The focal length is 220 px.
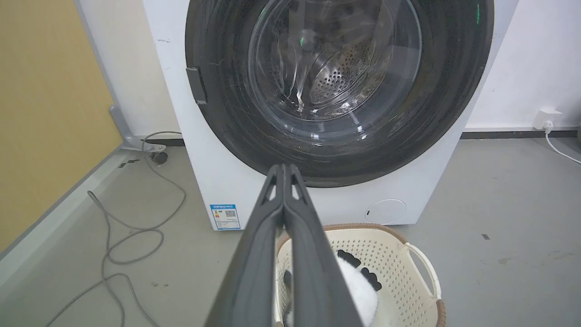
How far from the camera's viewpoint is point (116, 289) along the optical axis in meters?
0.567

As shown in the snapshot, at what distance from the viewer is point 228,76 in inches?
15.48

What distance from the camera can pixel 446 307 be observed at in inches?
20.11

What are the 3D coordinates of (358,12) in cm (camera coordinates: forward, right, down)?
(37.5, 11.9, -25.3)

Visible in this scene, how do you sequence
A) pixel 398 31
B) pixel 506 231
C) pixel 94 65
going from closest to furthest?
pixel 398 31
pixel 506 231
pixel 94 65

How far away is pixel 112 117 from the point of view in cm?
94.2

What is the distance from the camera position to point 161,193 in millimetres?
865

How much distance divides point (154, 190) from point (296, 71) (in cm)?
75.9

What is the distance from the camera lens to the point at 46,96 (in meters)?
0.675

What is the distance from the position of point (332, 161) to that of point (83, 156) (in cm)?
93.7

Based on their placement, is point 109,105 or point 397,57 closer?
point 397,57

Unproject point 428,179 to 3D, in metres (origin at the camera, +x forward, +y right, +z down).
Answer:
(0.564, 0.359, 0.052)

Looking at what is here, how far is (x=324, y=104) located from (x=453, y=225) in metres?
0.602

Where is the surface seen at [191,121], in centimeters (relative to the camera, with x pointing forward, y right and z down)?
(45.4, -19.9, -7.5)

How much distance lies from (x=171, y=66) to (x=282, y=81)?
207 mm

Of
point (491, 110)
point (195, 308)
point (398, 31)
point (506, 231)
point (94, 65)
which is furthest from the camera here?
point (491, 110)

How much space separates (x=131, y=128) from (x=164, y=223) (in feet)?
1.964

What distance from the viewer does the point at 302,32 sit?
403 mm

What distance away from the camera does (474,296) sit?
52.8cm

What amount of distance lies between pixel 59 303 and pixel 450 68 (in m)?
1.038

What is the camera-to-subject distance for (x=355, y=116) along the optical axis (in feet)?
1.619

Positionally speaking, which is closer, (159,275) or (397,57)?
(397,57)
